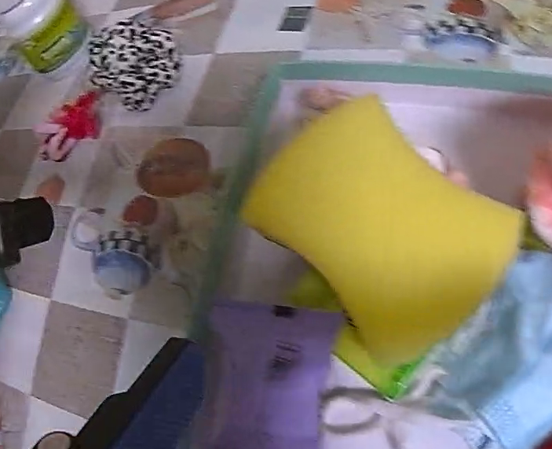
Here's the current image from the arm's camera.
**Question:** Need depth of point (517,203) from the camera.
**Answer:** 21.6cm

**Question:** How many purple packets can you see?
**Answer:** Just one.

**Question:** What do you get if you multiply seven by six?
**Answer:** Forty-two.

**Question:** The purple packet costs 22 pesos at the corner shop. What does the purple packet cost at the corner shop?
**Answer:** It costs 22 pesos.

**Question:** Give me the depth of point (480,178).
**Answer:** 22.7cm

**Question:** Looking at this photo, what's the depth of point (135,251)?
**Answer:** 27.7cm

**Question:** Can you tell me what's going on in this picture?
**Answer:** A table with a checked, teapot-patterned covering holds a green-rimmed tray containing a yellow sponge-like piece, a purple packet and some light blue fabric, with a scrunchie and other small items beside it.

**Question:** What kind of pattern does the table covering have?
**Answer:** Checks with printed teapots.

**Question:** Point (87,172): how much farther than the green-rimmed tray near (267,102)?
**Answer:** 5.7cm

